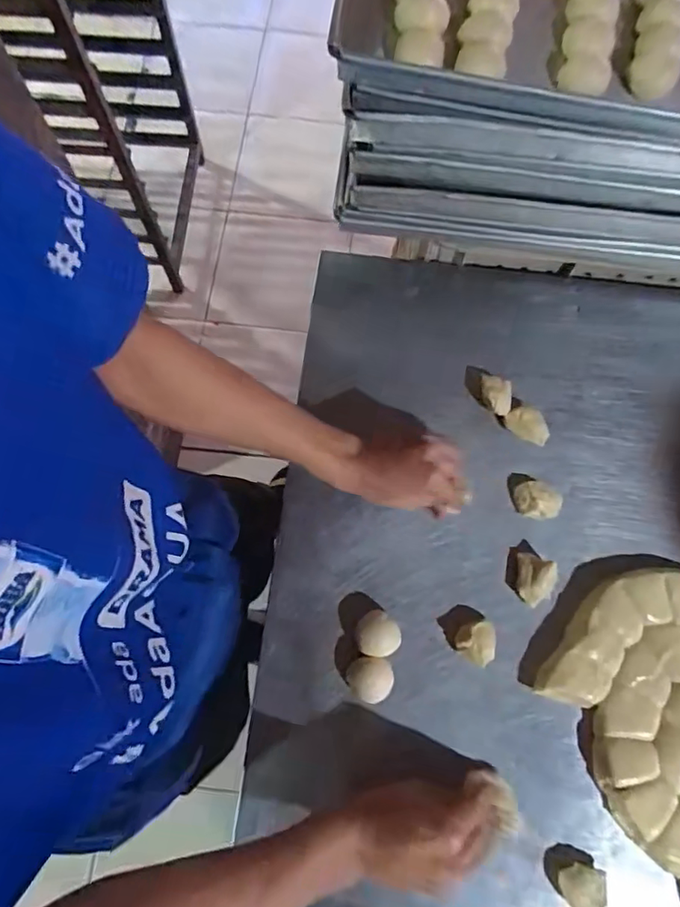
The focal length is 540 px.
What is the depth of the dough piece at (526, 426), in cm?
58.2
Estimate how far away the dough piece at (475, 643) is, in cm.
52.5
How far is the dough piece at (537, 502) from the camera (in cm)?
57.2
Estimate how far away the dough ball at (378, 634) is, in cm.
52.8
